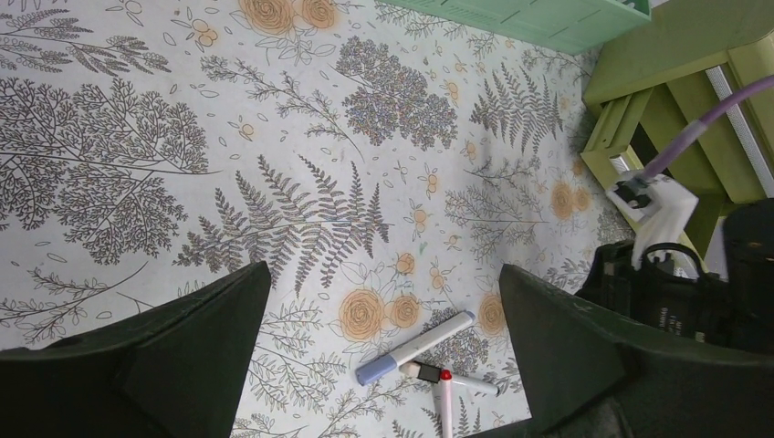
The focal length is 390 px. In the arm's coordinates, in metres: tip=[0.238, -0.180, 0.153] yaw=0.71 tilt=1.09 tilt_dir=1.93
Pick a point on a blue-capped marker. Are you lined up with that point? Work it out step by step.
Blue-capped marker: at (414, 349)
Going straight down, the gripper lands at: (268, 270)
Gap right in the image ~ 0.118 m
Gap up in the image ~ -0.064 m
Image right, in the arm's axes = (cos(yaw), sin(yaw)) = (cos(0.71), sin(0.71)) = (0.758, 0.652)
Image up, in the arm's axes = (-sin(yaw), cos(yaw)) = (-0.652, 0.758)
Move = gap right * image right + gap up * image up = 0.118 * (0.758, 0.652) + (-0.064) * (-0.652, 0.758) = (0.131, 0.028) m
Target = tip + move = (0.238, -0.180) + (0.131, 0.028) = (0.369, -0.152) m
Distance to move = sqrt(0.131**2 + 0.028**2) = 0.134 m
Lined up (within 0.02 m)? 0.134 >= 0.02, so no
